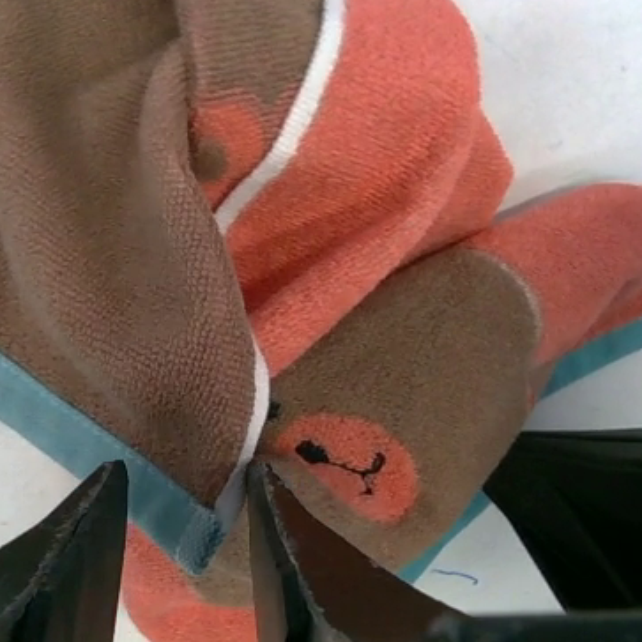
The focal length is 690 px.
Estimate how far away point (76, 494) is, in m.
0.12
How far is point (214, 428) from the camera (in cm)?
15.3
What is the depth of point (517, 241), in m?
0.21
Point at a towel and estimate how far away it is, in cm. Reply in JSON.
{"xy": [174, 198], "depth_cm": 15.3}
